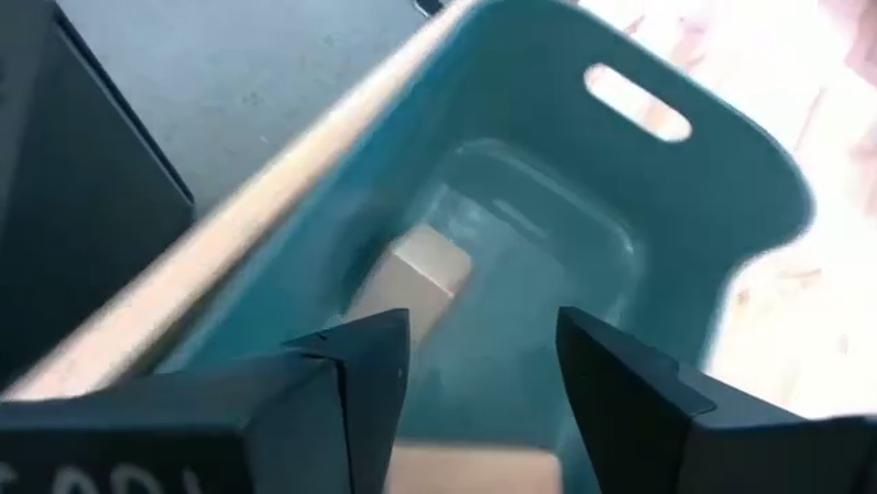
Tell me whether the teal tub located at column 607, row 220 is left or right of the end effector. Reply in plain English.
Right for the teal tub located at column 607, row 220.
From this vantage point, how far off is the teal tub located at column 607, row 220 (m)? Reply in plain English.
Somewhere near 0.225m.
